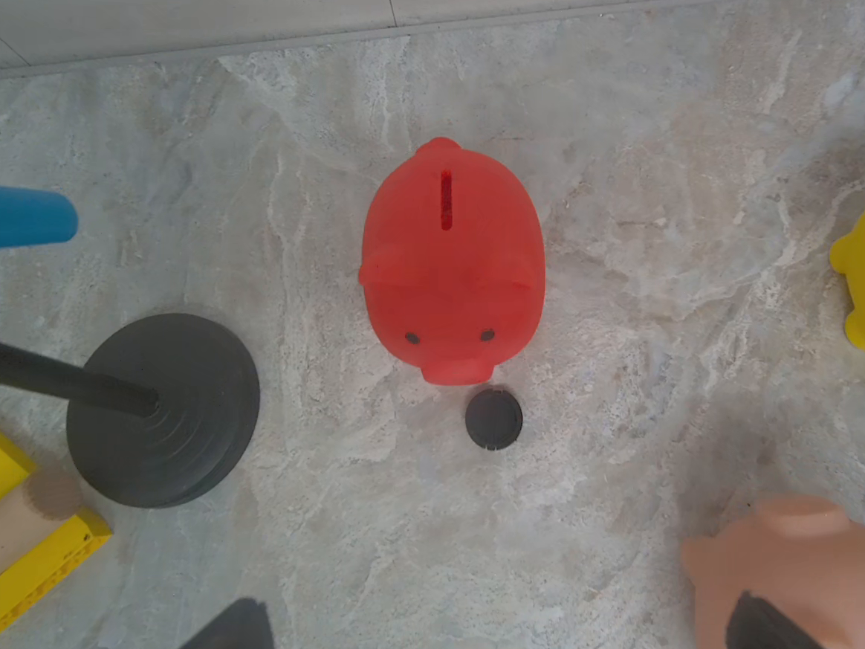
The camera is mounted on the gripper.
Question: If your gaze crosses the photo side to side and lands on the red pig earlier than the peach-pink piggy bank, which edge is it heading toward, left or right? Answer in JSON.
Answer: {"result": "right"}

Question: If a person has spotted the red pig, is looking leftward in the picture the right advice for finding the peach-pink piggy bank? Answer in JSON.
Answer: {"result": "no"}

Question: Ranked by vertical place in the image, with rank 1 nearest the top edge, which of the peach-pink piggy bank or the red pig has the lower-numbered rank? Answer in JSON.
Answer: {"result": "the red pig"}

